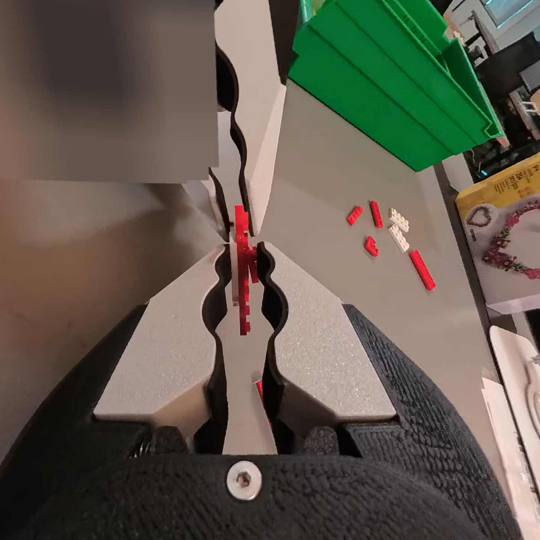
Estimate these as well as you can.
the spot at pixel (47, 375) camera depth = 12 cm.
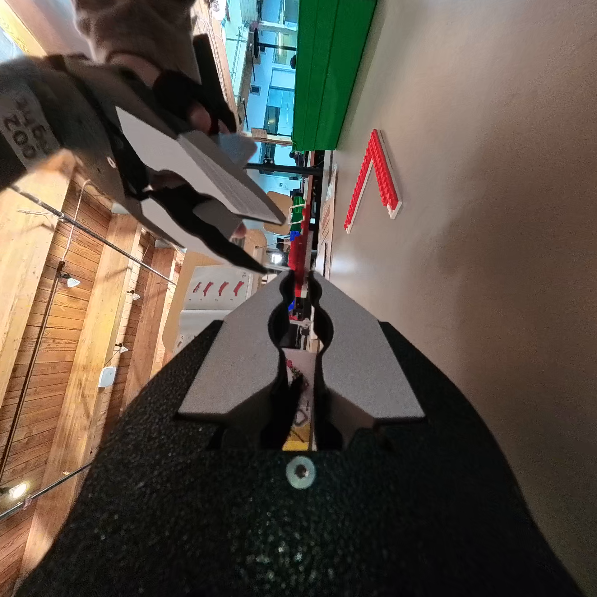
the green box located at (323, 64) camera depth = 40 cm.
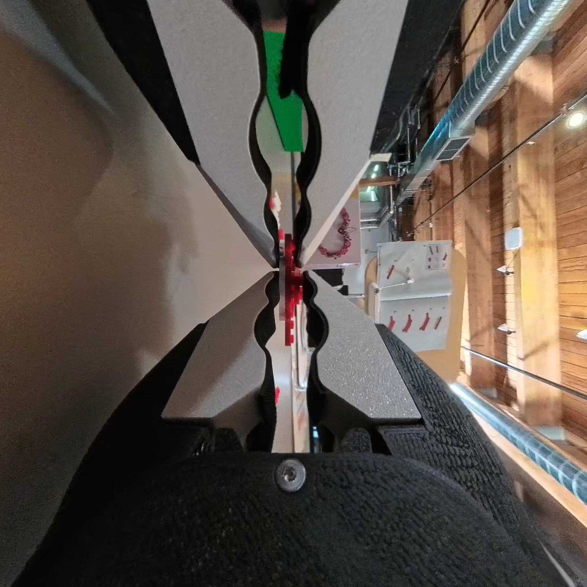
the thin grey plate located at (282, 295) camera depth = 14 cm.
